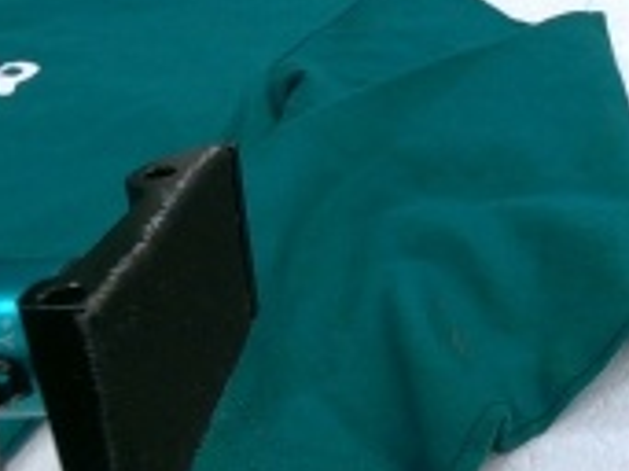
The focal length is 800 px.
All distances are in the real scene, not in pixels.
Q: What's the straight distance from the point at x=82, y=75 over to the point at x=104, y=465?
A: ~256 millimetres
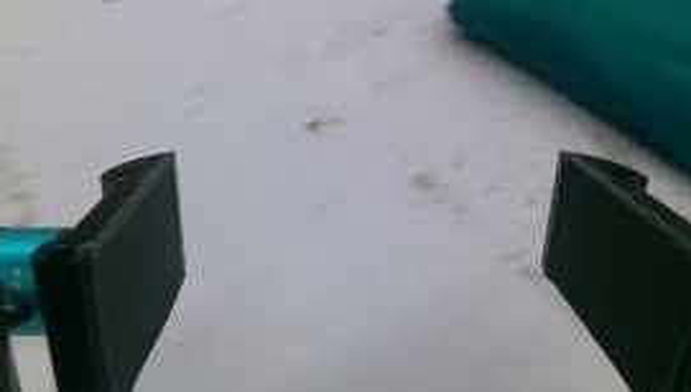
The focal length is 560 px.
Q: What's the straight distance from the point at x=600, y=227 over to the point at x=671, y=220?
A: ~12 millimetres
